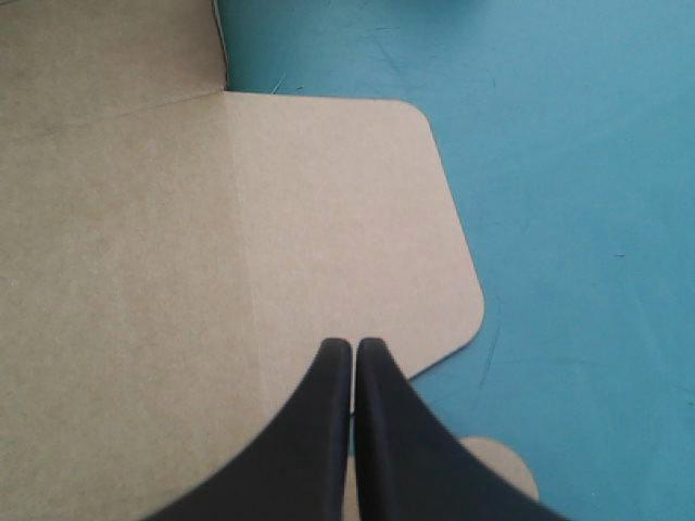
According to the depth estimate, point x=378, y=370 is 10.0 cm from the camera.
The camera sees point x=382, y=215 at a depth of 24.7 cm.
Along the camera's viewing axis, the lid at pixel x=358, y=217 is 24.7 cm out.
